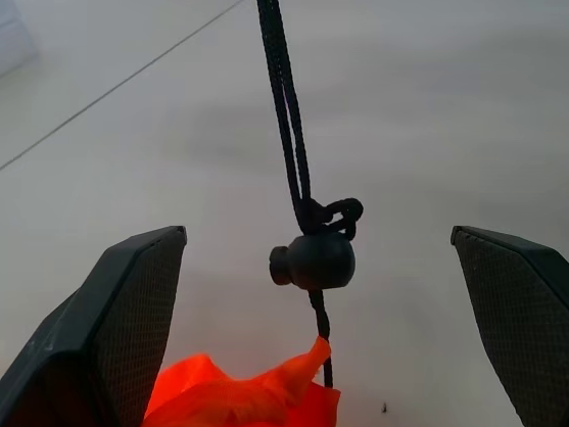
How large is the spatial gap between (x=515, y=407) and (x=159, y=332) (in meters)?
0.072

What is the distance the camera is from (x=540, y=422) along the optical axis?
0.070 m

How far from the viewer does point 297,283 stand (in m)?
0.100

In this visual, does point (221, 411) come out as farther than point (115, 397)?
Yes

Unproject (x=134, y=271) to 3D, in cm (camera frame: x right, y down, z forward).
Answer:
(-2.7, 1.0, 7.2)

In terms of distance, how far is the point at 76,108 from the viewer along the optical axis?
0.293 metres

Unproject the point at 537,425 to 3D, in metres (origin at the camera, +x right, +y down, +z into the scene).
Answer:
(0.044, 0.037, 0.071)

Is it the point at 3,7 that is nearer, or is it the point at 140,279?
the point at 140,279

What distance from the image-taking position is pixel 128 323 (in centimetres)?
6.9

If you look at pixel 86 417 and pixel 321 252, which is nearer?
pixel 86 417

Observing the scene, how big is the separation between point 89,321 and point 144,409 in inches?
0.97

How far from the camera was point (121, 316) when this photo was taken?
66 mm

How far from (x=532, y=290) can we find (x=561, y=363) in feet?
0.041

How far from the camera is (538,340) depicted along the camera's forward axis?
2.76 inches

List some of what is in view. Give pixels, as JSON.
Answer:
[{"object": "cord stopper", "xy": [314, 262]}]

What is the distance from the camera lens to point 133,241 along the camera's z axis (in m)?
0.084

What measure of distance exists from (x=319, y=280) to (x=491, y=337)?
0.039 meters

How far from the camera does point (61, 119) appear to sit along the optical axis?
0.285 m
